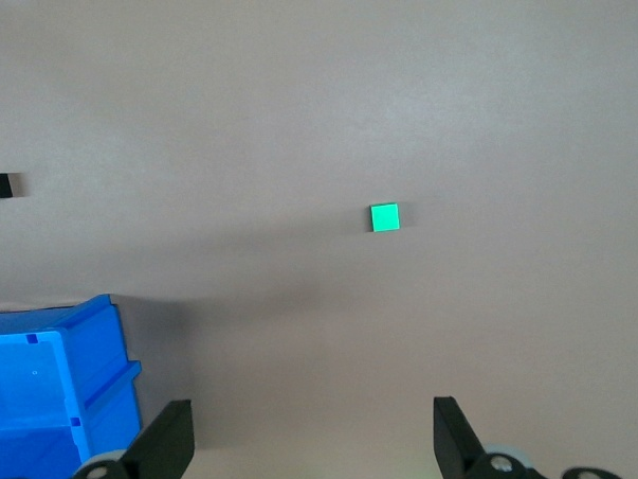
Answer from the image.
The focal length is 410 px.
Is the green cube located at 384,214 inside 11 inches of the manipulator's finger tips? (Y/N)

N

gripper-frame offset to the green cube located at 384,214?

right 2.9 inches, then up 2.7 inches, then forward 16.3 inches

